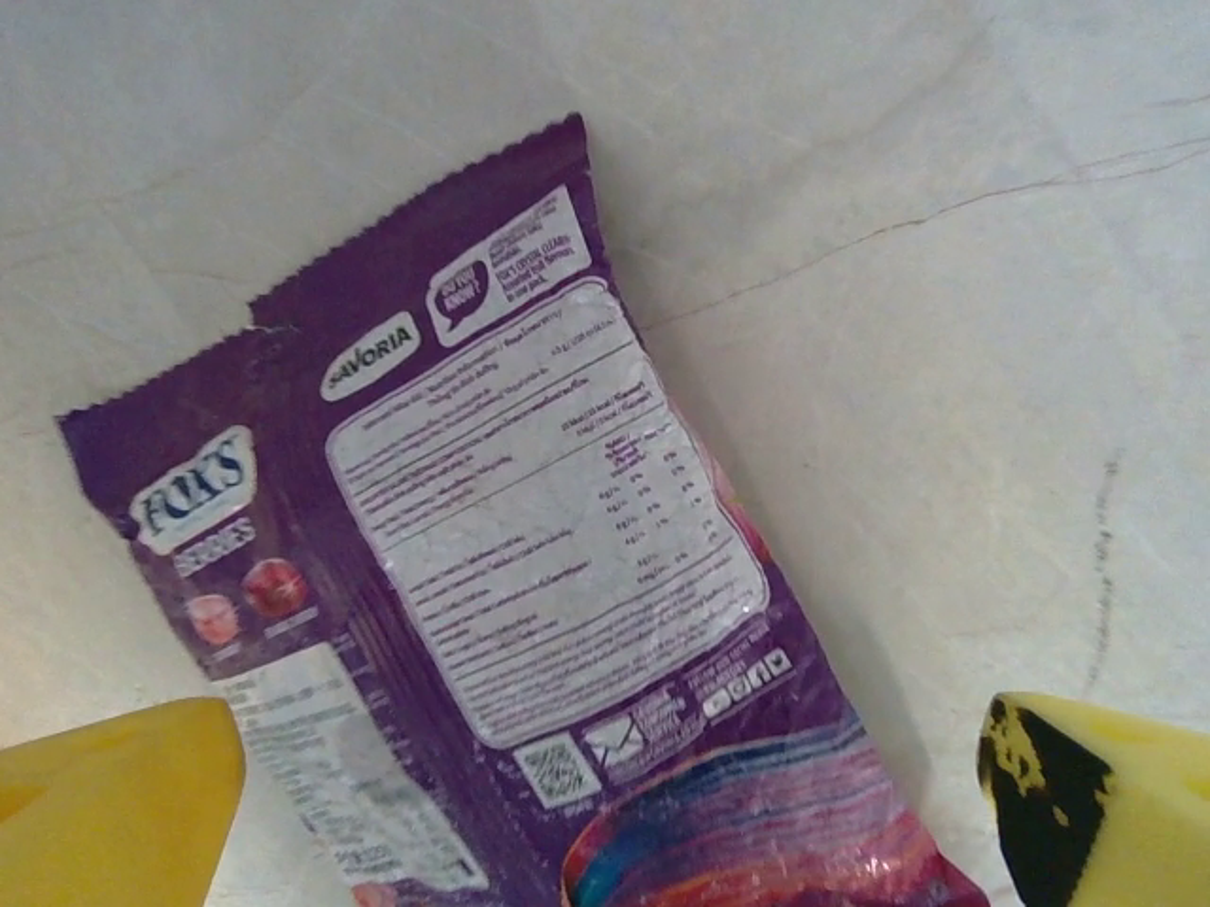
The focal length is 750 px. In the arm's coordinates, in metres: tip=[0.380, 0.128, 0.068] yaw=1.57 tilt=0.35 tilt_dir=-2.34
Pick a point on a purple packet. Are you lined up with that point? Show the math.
Purple packet: at (560, 622)
Where the gripper would land: (652, 634)
Gap right in the image ≈ -0.015 m
Gap up in the image ≈ 0.001 m
Image right, in the arm's axes = (cos(yaw), sin(yaw)) = (cos(1.57), sin(1.57)) = (0.001, 1.000)
Image up, in the arm's axes = (-sin(yaw), cos(yaw)) = (-1.000, 0.001)
Move = gap right × image right + gap up × image up = -0.015 × (0.001, 1.000) + 0.001 × (-1.000, 0.001) = (-0.001, -0.015) m
Target = tip + move = (0.380, 0.128) + (-0.001, -0.015) = (0.379, 0.113) m
Distance to move = √((-0.001)² + (-0.015)²) = 0.015 m
Lined up (within 0.02 m)? 0.015 < 0.02, so yes
